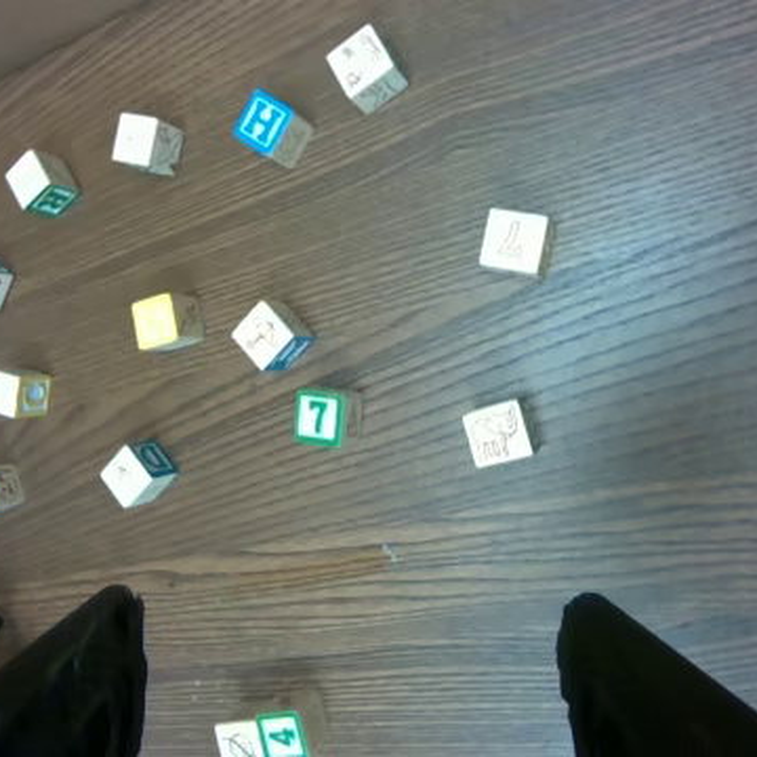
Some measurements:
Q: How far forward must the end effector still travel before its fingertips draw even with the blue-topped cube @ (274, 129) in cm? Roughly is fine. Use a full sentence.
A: The gripper's remaining advance to be level with the blue-topped cube @ (274, 129) is 34 centimetres.
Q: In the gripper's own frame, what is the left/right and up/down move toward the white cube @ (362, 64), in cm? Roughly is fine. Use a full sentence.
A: Move the gripper 1 centimetre to the left and 7 centimetres up.
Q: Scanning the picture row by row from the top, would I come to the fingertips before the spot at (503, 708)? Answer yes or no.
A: Yes.
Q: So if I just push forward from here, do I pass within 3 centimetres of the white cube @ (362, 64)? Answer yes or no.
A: No.
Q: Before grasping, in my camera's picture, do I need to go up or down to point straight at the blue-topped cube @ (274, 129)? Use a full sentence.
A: To point straight at the blue-topped cube @ (274, 129), the robot's hand shifts in its camera picture up.
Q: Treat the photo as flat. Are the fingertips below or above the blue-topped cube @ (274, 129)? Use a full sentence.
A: In the photo, the fingertips are below the blue-topped cube @ (274, 129).
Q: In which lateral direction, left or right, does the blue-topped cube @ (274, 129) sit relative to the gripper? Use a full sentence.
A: The lateral correction needed for the blue-topped cube @ (274, 129) is to the left.
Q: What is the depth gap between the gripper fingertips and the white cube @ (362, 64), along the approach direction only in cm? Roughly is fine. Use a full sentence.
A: Along the tool axis, the white cube @ (362, 64) sits beyond the tool tip by 34 centimetres.
